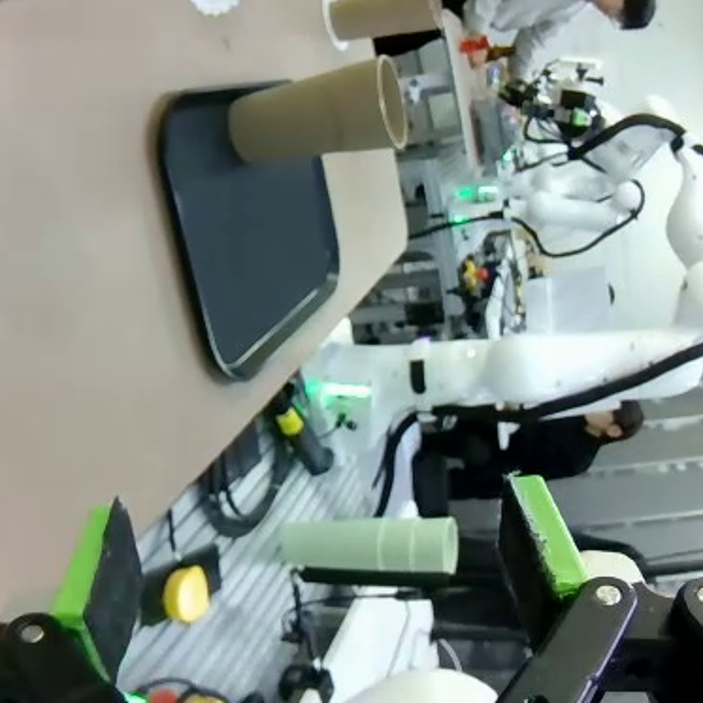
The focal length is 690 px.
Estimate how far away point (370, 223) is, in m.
1.045
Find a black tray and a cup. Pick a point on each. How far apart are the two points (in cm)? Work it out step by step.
Black tray: pixel (253, 227), depth ≈ 67.7 cm
Cup: pixel (349, 108), depth ≈ 59.1 cm
Offset in the image plane ≈ 13.3 cm
Depth offset = 67.7 - 59.1 = 8.6 cm
Total distance = √(offset in the image plane² + depth offset²) = √(13.3² + 8.6²) = 15.8 cm
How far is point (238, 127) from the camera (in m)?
0.646
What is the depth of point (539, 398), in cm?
96.5
